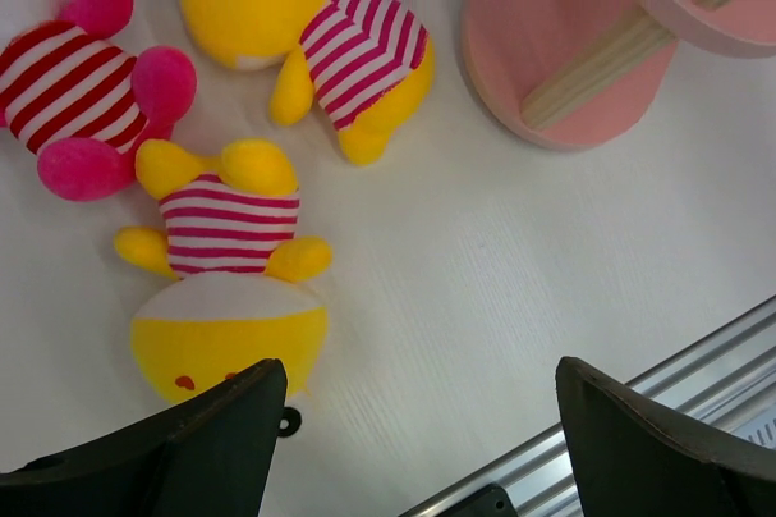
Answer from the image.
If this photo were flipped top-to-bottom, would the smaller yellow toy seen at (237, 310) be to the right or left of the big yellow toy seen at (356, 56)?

left

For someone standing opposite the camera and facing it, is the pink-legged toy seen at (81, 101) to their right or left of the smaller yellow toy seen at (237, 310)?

right

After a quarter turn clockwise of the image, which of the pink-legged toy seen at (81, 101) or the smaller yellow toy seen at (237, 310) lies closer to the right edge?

the pink-legged toy

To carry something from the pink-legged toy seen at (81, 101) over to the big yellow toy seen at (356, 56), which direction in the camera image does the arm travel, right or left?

right

